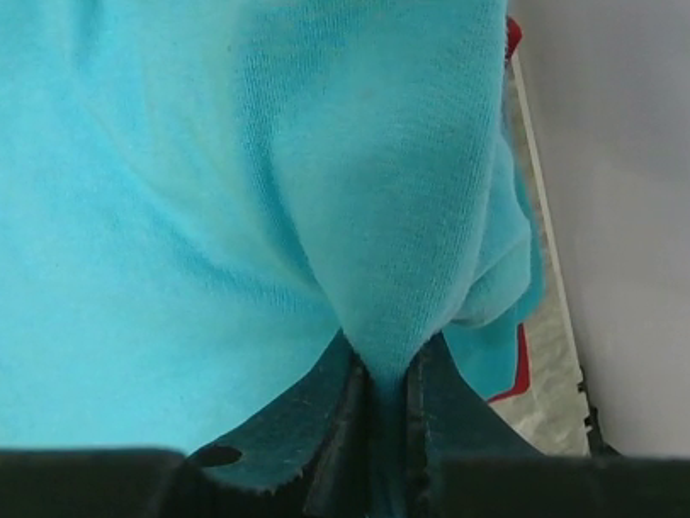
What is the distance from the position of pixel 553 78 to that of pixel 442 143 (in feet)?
1.045

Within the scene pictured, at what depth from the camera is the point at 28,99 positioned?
178 mm

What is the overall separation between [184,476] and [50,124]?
0.164 m

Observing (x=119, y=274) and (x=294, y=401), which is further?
(x=119, y=274)

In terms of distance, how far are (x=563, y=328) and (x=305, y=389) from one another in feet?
1.175

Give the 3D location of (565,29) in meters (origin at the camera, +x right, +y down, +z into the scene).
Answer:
(0.125, -0.130, 0.366)

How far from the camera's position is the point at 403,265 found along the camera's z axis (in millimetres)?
112

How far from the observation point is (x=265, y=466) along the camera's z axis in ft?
0.233

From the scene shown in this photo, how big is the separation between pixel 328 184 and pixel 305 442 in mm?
49

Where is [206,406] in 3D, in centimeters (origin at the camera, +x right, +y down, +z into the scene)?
(-3.6, 3.9, 18.3)

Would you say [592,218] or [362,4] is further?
[592,218]

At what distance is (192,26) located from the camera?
150 millimetres

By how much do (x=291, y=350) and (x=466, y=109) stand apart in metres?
0.084

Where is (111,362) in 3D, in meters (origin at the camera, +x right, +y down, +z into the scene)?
(-0.063, 0.028, 0.189)

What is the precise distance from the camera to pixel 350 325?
117 mm

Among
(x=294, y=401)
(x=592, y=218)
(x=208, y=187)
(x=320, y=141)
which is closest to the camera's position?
(x=294, y=401)

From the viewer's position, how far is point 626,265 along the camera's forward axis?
15.53 inches

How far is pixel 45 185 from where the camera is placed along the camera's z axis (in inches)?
7.17

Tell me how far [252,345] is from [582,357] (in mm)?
368

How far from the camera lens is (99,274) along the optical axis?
183mm

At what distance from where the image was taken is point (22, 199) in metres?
0.184

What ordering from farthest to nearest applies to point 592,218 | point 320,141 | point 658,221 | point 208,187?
point 592,218 → point 658,221 → point 208,187 → point 320,141

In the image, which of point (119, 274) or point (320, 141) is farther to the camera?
point (119, 274)
